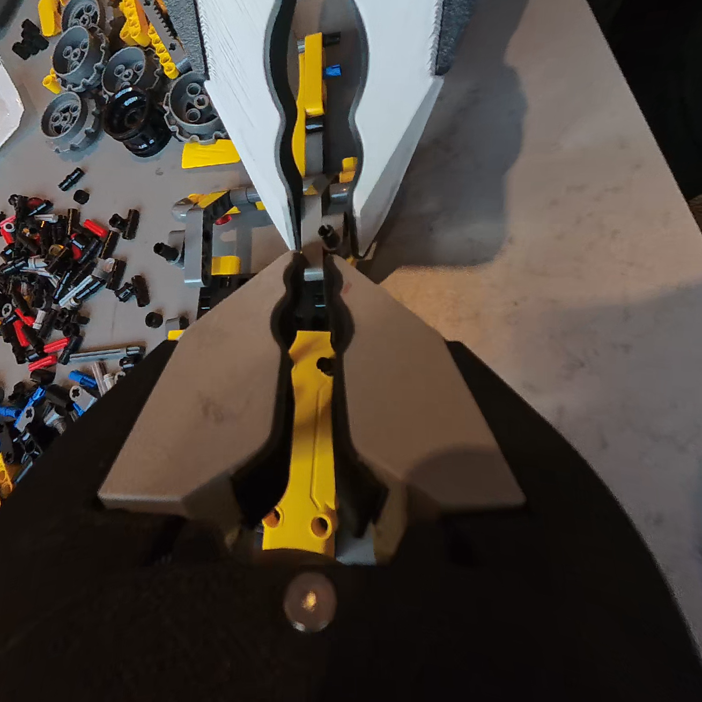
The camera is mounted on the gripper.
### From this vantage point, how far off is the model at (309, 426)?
14.4 cm

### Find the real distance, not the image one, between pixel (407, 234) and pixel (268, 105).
7.8 cm

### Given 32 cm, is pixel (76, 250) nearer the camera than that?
yes

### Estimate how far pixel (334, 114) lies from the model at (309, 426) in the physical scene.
14.4 cm

